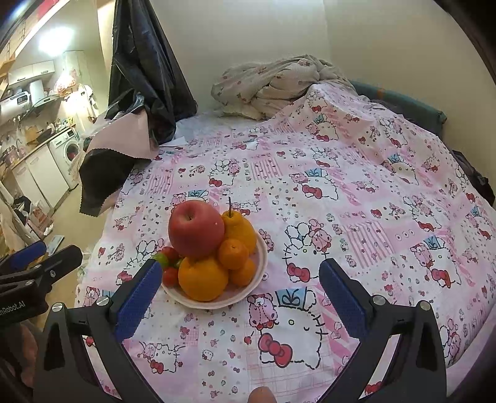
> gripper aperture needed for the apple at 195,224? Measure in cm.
Around 7.9 centimetres across.
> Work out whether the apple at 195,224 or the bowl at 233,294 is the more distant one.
It's the bowl.
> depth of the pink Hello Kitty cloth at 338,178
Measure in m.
That's 0.467 metres.
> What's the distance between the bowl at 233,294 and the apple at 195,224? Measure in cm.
It comes to 12.9 centimetres.
